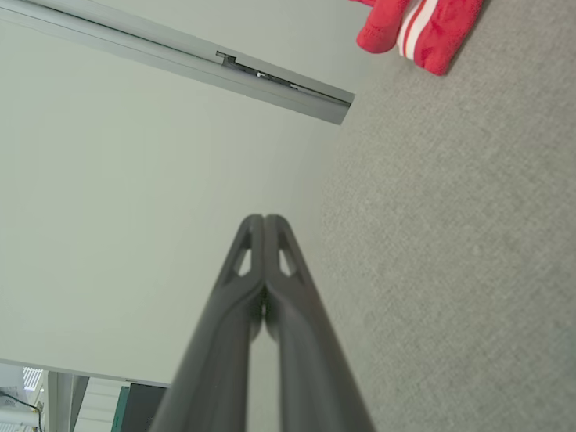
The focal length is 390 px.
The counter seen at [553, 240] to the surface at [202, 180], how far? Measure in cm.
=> about 69.4 cm
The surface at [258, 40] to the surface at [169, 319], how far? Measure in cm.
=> about 76.5 cm
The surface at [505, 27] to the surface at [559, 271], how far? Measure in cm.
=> about 13.3 cm
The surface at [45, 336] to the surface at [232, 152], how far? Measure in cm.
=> about 78.6 cm
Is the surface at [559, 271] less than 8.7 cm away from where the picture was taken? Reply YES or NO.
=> NO
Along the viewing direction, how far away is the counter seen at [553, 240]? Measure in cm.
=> about 15.4 cm
